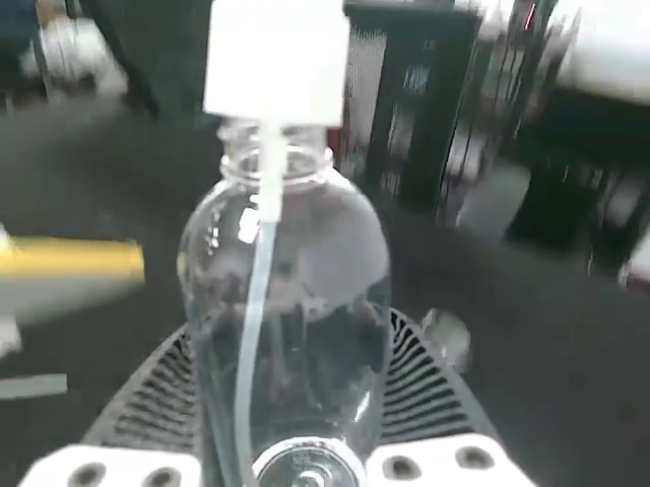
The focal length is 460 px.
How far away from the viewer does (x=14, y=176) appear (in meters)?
0.429

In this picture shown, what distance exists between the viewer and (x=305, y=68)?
3.80 inches

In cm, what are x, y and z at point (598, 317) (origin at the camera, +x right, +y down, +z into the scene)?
(20.4, 5.7, 33.7)

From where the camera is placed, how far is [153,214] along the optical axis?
0.390 metres

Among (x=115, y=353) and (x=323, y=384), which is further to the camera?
(x=115, y=353)

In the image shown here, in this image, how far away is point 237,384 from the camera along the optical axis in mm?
123

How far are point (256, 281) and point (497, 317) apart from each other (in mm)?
260

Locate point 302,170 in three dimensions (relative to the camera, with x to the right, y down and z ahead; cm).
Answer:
(-0.4, -1.7, 11.1)

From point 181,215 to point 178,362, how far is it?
28.0 centimetres

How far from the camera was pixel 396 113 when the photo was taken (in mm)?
481

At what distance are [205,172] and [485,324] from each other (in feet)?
0.969

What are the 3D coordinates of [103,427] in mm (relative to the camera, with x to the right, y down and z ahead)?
(-49, 42, 104)

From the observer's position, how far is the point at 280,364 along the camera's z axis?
4.82 inches

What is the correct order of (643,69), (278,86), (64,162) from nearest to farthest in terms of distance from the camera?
1. (278,86)
2. (64,162)
3. (643,69)

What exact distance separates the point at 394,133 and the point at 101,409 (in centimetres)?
37.7

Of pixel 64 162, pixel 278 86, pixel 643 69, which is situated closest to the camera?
pixel 278 86

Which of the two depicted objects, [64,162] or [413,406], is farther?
[64,162]

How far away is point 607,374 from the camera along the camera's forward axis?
29.5 centimetres

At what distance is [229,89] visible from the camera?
3.74 inches

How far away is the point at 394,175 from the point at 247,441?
1.409 ft

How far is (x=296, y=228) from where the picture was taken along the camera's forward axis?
114mm

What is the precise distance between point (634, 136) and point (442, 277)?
1.275 m

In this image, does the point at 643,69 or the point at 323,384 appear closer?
the point at 323,384
